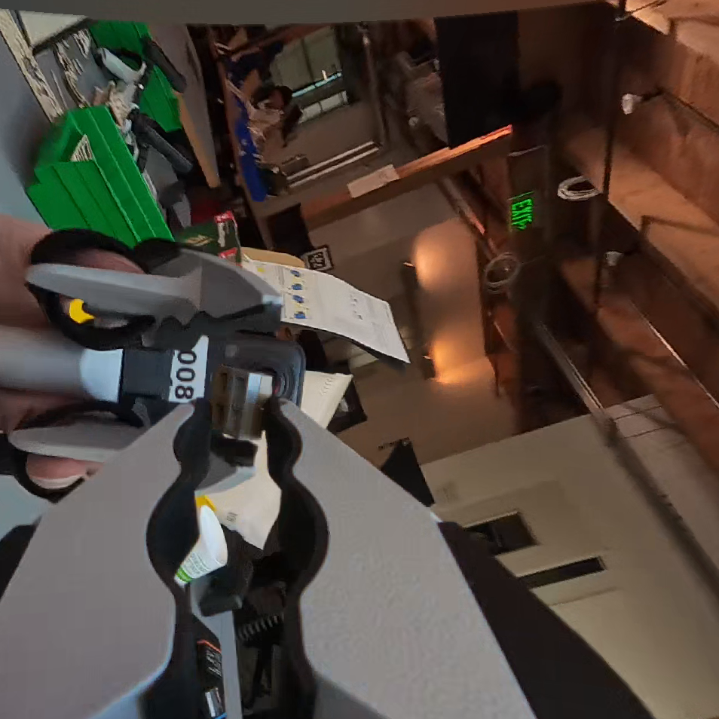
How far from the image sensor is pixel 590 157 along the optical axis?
544.4 centimetres

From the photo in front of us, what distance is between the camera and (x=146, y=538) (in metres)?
0.085

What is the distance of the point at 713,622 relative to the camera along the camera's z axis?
14.982 feet

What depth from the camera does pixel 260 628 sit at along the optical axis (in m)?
2.125

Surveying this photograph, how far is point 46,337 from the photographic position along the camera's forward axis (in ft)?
0.652

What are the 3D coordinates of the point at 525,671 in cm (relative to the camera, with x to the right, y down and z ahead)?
(1.9, 3.7, 7.2)

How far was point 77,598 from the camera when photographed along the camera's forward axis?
0.072 metres

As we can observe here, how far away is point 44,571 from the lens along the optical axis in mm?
75

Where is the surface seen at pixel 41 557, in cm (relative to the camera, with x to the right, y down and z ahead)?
(-4.6, 2.9, 7.8)

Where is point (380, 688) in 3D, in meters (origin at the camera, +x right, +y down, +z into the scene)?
(0.002, 0.038, 0.066)

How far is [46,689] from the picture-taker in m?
0.059

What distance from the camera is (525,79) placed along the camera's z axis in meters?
5.669
